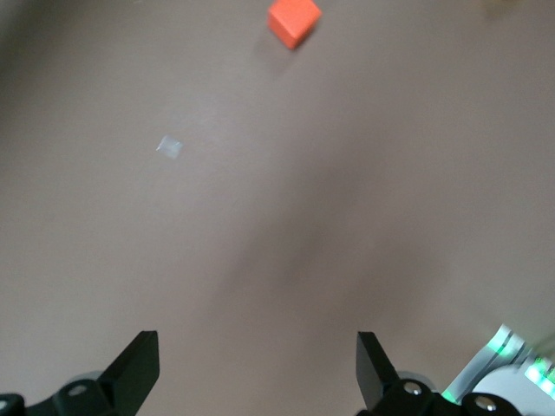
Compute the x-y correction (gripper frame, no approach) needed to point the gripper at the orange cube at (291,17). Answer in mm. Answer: right by 25 millimetres, up by 287 millimetres
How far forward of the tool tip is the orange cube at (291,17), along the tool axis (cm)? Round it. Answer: 29 centimetres
